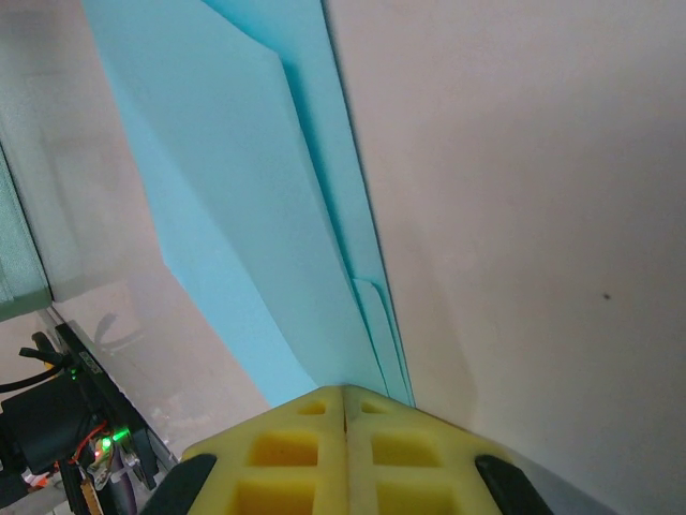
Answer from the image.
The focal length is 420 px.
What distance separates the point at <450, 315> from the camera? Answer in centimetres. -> around 6.6 centimetres
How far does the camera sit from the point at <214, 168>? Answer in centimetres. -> around 9.9 centimetres
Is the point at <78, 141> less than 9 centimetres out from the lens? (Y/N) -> N
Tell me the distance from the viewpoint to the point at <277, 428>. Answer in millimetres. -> around 72 millimetres
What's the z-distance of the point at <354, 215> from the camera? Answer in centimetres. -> around 7.2 centimetres
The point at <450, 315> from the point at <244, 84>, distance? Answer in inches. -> around 2.2 inches
